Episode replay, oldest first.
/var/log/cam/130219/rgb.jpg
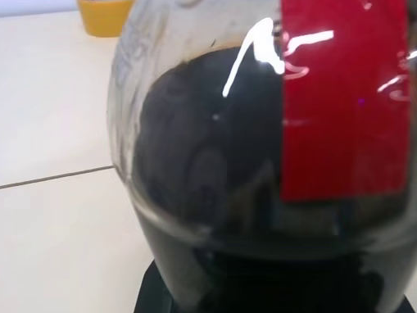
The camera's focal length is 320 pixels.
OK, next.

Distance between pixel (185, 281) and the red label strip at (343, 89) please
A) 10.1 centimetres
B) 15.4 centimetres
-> A
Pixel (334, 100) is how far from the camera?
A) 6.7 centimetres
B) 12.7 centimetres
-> B
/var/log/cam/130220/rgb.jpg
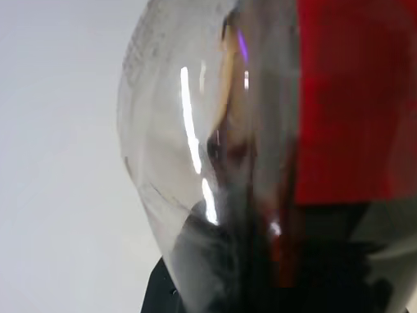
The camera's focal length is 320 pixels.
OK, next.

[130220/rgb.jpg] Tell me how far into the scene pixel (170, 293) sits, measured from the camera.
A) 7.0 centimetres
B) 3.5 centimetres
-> A
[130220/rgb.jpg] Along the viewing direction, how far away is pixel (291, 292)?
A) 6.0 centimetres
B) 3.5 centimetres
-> A
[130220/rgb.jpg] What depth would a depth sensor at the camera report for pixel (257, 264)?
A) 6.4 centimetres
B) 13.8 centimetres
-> A
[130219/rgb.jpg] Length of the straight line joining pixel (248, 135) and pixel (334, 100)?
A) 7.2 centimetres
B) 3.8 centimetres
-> B
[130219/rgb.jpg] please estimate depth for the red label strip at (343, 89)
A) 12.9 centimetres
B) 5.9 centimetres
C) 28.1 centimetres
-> A
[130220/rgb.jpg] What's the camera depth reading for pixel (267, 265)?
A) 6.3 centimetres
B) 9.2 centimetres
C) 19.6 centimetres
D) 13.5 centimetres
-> A
